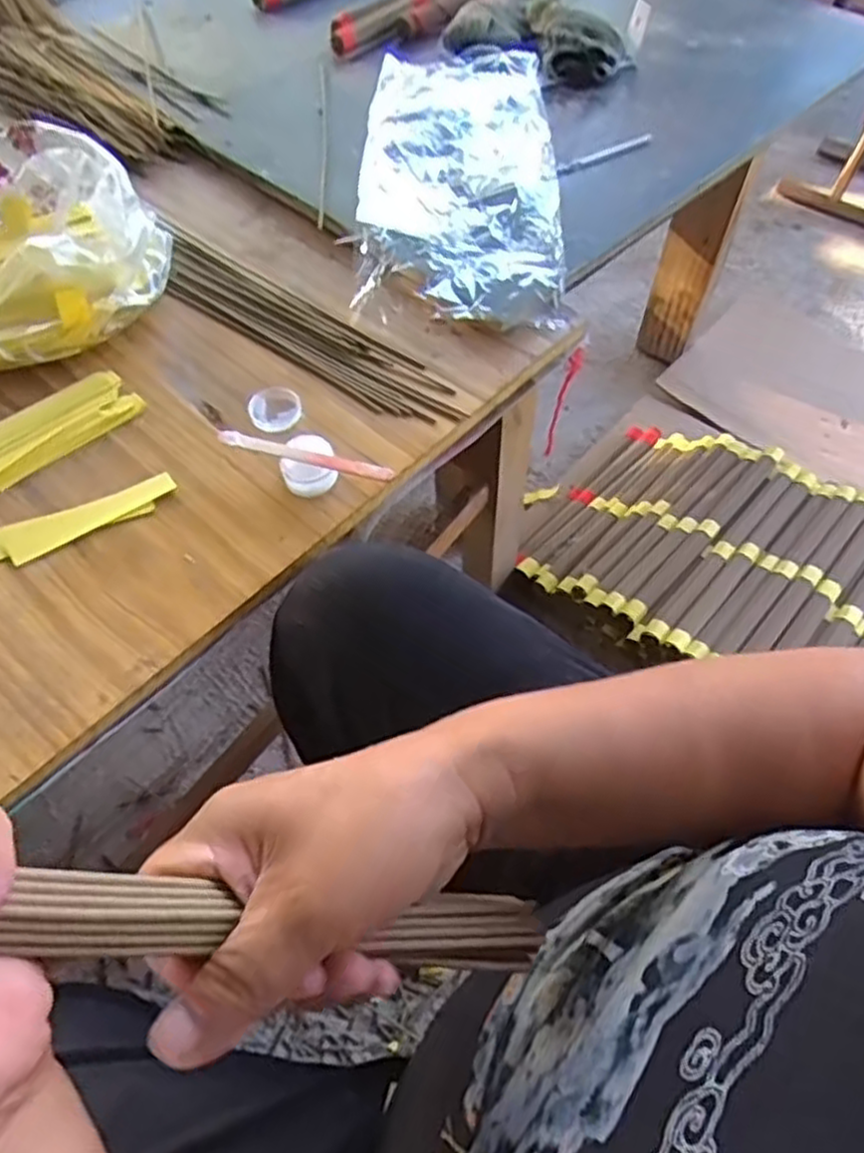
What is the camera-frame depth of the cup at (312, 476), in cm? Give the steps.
Edges: (309, 433), (309, 499)
Physical span across the view ~ 4.5 cm
Apparent span = 499 - 433 = 66 px
Focal length ~ 730 px
Distance = focal length * physical span / apparent span = 730 * 4.5 / 66 = 49.8 cm
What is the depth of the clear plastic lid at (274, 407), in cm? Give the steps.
Edges: (247, 410), (302, 410)
Physical span across the view ~ 4.1 cm
Apparent span = 302 - 247 = 55 px
Distance = focal length * physical span / apparent span = 730 * 4.1 / 55 = 54.4 cm
